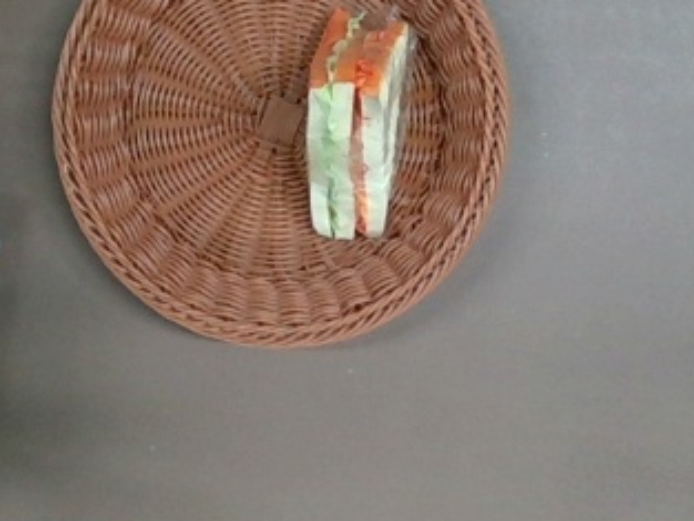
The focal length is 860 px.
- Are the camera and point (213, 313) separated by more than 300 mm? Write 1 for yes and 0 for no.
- 1
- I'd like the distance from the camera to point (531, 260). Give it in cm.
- I'd estimate 62.3 cm.
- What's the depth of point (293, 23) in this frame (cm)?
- Roughly 58.2 cm.
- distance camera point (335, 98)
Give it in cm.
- Depth: 48.0 cm.
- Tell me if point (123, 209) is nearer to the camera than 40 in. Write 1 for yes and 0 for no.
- 1
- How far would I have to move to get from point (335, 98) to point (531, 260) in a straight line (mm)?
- They're about 218 mm apart.
